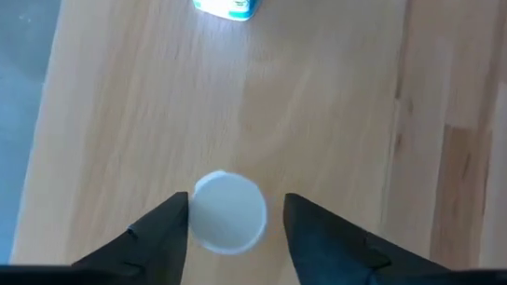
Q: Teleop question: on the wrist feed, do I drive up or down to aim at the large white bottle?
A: up
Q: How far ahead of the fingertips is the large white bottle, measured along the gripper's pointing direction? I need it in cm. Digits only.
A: 7.0
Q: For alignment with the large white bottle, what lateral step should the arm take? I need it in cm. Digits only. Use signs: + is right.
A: -0.3
